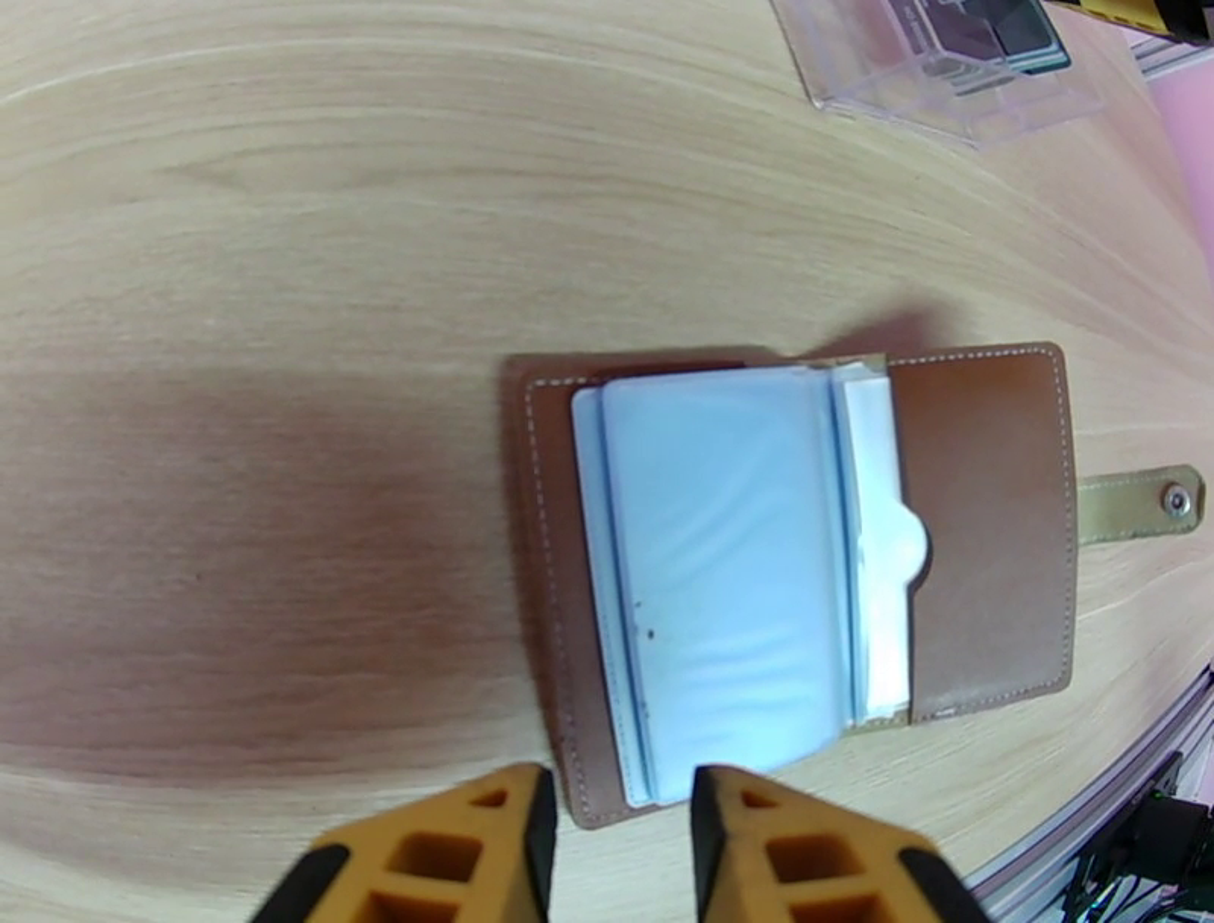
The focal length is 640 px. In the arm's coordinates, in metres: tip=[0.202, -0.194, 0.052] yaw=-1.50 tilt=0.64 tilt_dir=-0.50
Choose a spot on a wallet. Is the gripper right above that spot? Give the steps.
Wallet: at (651, 456)
Going straight down, the gripper lands at: (551, 714)
Gap right in the image ≈ 0.020 m
Gap up in the image ≈ 0.054 m
Image right, in the arm's axes = (cos(yaw), sin(yaw)) = (cos(-1.50), sin(-1.50)) = (0.071, -0.997)
Image up, in the arm's axes = (-sin(yaw), cos(yaw)) = (0.997, 0.071)
Move = gap right · image right + gap up · image up = 0.020 · (0.071, -0.997) + 0.054 · (0.997, 0.071) = (0.055, -0.016) m
New position = tip + move = (0.202, -0.194) + (0.055, -0.016) = (0.257, -0.210) m
Distance to move = √(0.055² + (-0.016)²) = 0.057 m
Lined up (within 0.02 m)? 0.057 ≥ 0.02, so no
